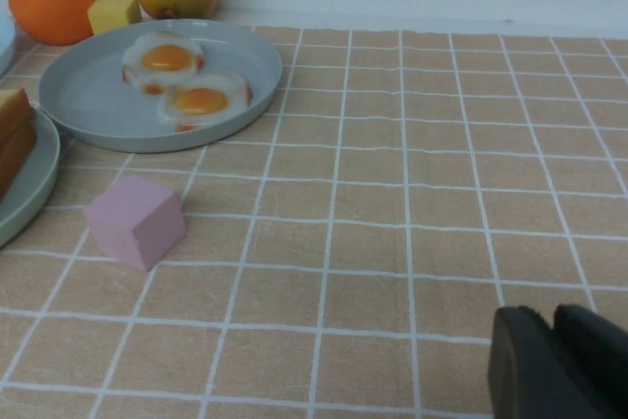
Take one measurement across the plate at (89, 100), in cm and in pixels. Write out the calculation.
Real size ≈ 18.2 cm
Edges: (39, 93), (279, 79)
Apparent size = √((279 − 39)² + (93 − 79)²) = 240 px
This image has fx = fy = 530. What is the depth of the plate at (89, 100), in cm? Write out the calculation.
Depth = focal length × real size / apparent size = 530 × 18.2 / 240 = 40.2 cm
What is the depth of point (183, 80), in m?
0.436
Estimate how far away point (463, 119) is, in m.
0.408
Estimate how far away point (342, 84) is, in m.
0.447
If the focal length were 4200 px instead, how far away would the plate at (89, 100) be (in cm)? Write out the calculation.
Depth = focal length × real size / apparent size = 4200 × 18.2 / 240 = 318.5 cm
